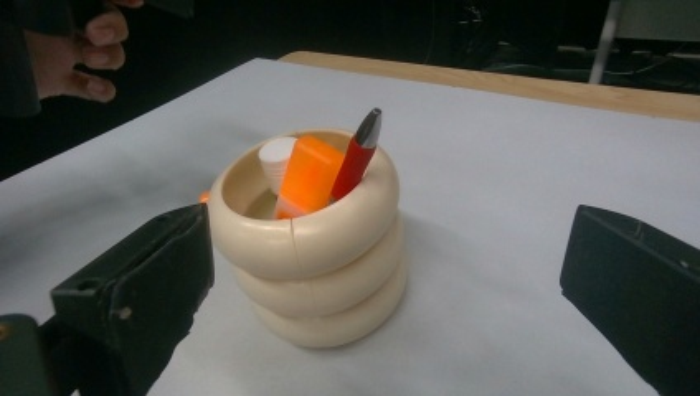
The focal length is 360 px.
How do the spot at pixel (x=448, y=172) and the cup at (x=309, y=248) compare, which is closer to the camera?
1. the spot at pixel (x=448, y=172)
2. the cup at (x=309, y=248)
2
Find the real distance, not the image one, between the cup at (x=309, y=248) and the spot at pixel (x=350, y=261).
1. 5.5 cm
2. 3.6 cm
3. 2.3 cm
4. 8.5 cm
3
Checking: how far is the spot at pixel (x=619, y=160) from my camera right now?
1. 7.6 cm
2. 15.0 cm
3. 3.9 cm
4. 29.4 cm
4
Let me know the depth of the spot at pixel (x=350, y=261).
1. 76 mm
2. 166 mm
2
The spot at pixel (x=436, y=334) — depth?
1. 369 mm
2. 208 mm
2
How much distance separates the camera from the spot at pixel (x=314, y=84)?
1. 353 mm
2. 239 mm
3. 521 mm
3
